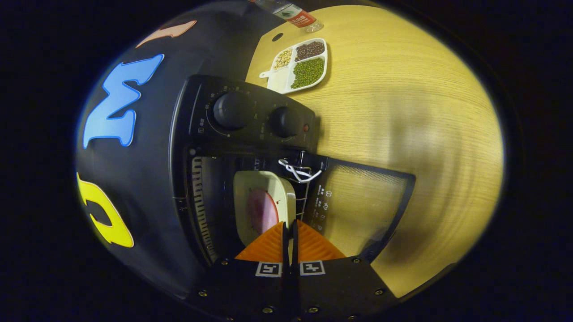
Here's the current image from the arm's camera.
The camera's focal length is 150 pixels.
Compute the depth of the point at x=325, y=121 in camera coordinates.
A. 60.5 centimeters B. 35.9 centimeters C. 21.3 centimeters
C. 21.3 centimeters
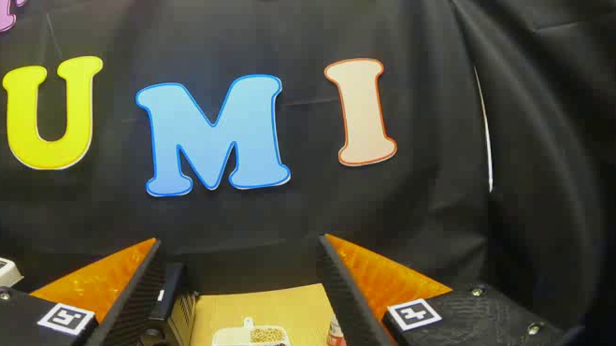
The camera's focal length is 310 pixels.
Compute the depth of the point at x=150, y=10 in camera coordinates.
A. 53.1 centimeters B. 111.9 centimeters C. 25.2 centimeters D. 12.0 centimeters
A. 53.1 centimeters
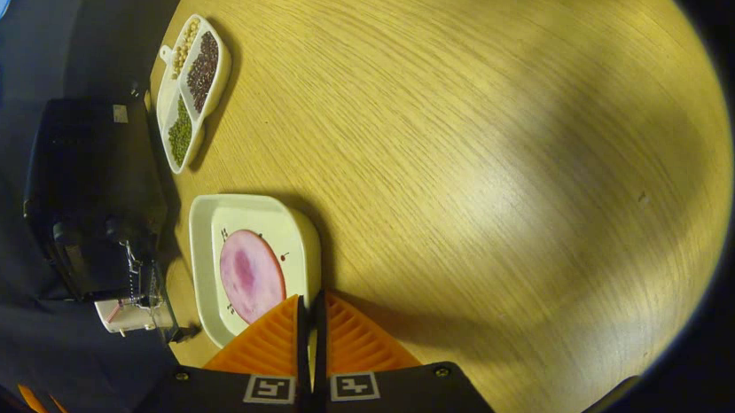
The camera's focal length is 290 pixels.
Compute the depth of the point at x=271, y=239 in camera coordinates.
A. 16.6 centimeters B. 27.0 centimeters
A. 16.6 centimeters
